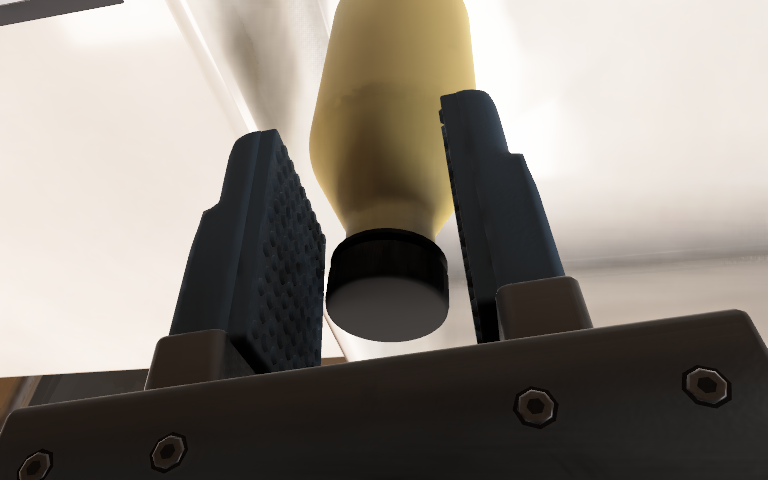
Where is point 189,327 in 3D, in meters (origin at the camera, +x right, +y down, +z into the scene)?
(-0.030, 0.014, 0.087)

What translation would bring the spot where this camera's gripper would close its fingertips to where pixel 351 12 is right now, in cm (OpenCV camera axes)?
(-0.9, -6.0, 5.2)

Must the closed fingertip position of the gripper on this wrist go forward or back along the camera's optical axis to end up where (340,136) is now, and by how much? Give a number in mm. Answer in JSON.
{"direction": "forward", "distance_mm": 18}

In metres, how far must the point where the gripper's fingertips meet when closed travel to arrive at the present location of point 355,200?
0.014

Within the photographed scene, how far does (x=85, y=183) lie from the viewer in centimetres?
42.2

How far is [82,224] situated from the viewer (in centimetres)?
45.9

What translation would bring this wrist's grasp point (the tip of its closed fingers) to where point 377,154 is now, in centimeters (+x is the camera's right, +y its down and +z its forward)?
(0.0, -0.7, 1.2)

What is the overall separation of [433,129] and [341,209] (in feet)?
0.105

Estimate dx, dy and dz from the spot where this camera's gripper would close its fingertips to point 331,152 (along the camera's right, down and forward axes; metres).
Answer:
(-0.012, -0.009, 0.021)

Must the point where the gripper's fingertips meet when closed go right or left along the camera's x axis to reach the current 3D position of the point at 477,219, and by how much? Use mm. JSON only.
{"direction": "right", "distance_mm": 17}

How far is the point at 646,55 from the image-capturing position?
29.9 cm

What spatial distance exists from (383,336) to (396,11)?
100mm

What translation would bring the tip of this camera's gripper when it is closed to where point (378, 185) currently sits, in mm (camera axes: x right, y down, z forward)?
(1, 1, 10)

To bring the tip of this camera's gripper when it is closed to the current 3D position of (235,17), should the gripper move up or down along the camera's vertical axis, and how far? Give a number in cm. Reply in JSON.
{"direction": "up", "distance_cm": 6.0}

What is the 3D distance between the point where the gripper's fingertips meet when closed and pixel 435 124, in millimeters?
27

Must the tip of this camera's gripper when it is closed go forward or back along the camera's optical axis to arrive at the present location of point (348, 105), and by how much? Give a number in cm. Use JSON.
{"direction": "forward", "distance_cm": 1.9}

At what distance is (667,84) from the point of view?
31.2 centimetres

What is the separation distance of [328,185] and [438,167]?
31 mm

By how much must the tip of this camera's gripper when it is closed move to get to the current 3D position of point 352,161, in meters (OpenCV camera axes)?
(-0.006, -0.006, 0.015)

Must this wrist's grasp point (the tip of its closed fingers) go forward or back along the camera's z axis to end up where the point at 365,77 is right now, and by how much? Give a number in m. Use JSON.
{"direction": "forward", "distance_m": 0.021}
